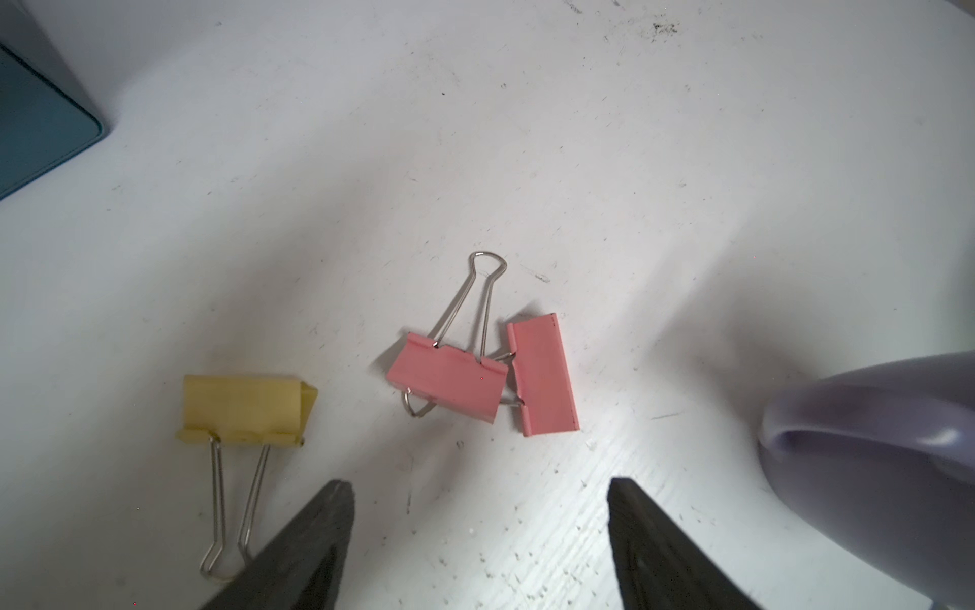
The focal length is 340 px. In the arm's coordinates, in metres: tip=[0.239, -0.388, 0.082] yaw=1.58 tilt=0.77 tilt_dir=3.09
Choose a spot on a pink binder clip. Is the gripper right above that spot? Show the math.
Pink binder clip: at (434, 371)
Where the gripper would land: (473, 457)
Offset right in the picture ≈ -0.019 m
Offset up in the picture ≈ 0.036 m
Picture right, in the arm's axes = (cos(yaw), sin(yaw)) = (cos(1.58), sin(1.58)) = (-0.009, 1.000)
Picture up, in the arm's axes = (-sin(yaw), cos(yaw)) = (-1.000, -0.009)
Move = offset right × picture right + offset up × picture up = -0.019 × (-0.009, 1.000) + 0.036 × (-1.000, -0.009) = (-0.036, -0.019) m
Target = tip + move = (0.239, -0.388) + (-0.036, -0.019) = (0.203, -0.407) m
Length of the move = √((-0.036)² + (-0.019)²) = 0.041 m
Lined up (within 0.02 m)? 0.041 ≥ 0.02, so no
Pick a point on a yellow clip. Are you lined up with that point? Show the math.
Yellow clip: at (238, 409)
Where the gripper would land: (473, 457)
Offset right in the picture ≈ -0.103 m
Offset up in the picture ≈ 0.020 m
Picture right, in the arm's axes = (cos(yaw), sin(yaw)) = (cos(1.58), sin(1.58)) = (-0.009, 1.000)
Picture up, in the arm's axes = (-sin(yaw), cos(yaw)) = (-1.000, -0.009)
Move = offset right × picture right + offset up × picture up = -0.103 × (-0.009, 1.000) + 0.020 × (-1.000, -0.009) = (-0.019, -0.103) m
Target = tip + move = (0.239, -0.388) + (-0.019, -0.103) = (0.220, -0.491) m
Length of the move = √((-0.019)² + (-0.103)²) = 0.105 m
Lined up (within 0.02 m)? 0.105 ≥ 0.02, so no
